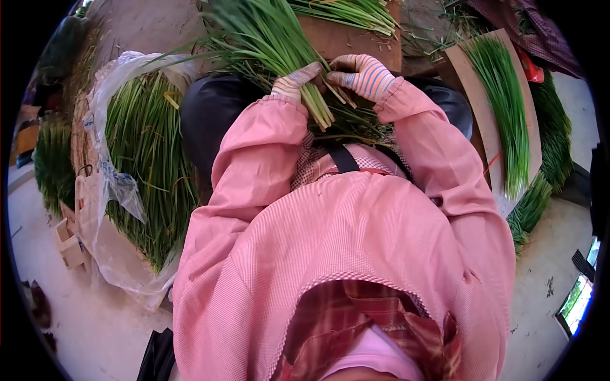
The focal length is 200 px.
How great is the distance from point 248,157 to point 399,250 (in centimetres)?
22.9

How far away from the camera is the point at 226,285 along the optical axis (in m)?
0.137

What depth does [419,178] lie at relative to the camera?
0.944 feet

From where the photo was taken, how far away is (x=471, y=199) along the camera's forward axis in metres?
0.184

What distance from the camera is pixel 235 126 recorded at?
26.7cm

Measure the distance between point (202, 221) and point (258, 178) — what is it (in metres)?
0.104

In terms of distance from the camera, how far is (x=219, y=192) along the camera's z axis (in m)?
0.265

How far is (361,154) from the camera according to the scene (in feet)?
1.022

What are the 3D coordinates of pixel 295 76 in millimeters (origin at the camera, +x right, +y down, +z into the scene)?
(-19, -175, 254)

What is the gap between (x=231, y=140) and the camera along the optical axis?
256mm

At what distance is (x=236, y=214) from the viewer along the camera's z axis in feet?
0.862

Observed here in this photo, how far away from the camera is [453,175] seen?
0.212m

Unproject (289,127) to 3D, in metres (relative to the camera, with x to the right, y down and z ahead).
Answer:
(-0.025, -0.094, 0.270)

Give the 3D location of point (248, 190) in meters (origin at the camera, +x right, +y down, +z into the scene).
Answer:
(-0.081, -0.004, 0.259)
